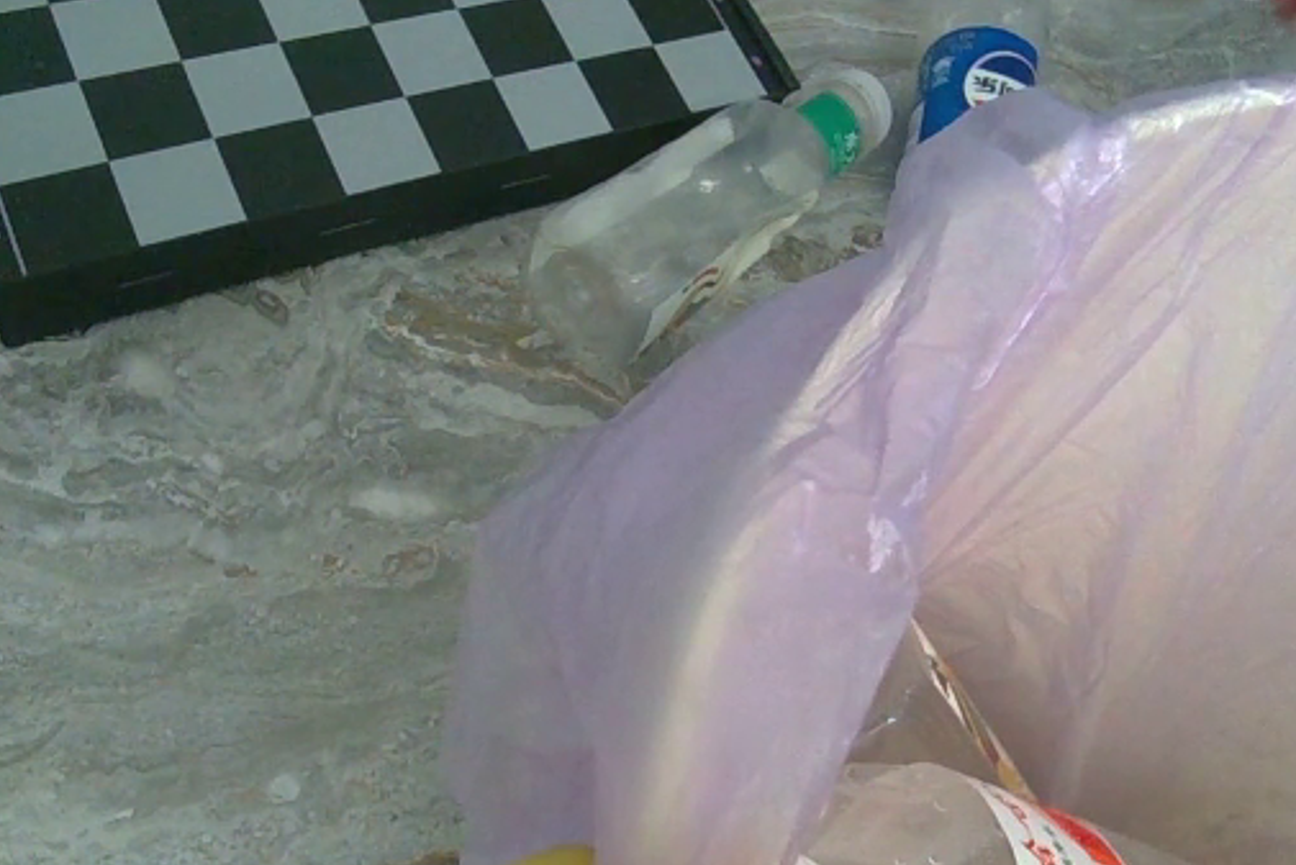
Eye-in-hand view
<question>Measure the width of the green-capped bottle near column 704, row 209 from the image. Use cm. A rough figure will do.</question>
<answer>6 cm.</answer>
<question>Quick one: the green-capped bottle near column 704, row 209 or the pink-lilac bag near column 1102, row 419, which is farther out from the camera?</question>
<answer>The green-capped bottle.</answer>
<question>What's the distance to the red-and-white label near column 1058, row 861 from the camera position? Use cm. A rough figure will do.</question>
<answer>21 cm.</answer>
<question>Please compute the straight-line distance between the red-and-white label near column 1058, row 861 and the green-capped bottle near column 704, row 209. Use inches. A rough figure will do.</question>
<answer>12 in.</answer>
